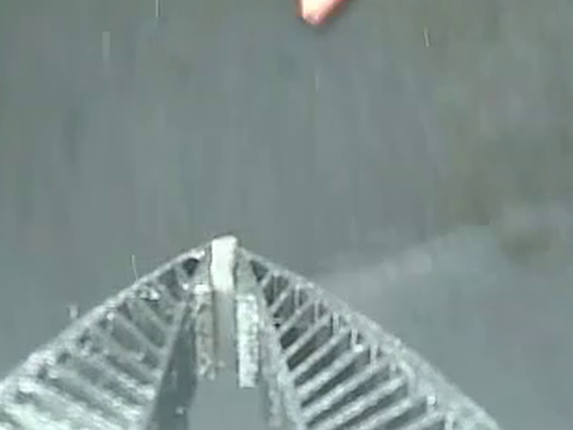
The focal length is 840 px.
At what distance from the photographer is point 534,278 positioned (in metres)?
0.212

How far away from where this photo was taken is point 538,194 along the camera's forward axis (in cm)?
20.6

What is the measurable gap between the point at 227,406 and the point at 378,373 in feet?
0.462

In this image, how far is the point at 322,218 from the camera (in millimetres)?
214

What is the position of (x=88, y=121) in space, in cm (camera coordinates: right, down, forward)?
(-5.1, -2.4, 21.5)

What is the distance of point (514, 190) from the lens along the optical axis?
0.206 meters

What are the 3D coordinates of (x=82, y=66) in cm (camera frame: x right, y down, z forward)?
(-5.1, -3.8, 21.1)

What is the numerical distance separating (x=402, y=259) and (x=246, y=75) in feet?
0.199

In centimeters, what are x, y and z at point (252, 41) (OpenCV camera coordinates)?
(-0.9, -4.2, 20.4)

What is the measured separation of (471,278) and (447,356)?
0.022 meters

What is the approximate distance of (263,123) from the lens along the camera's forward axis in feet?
0.687

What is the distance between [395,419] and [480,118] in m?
0.125

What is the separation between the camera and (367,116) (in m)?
0.206

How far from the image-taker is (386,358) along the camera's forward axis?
0.099 meters

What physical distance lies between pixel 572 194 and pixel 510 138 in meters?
0.020

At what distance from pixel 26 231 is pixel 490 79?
126 millimetres

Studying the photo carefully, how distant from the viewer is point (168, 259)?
22.3 cm

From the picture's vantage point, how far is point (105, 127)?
21.5 centimetres
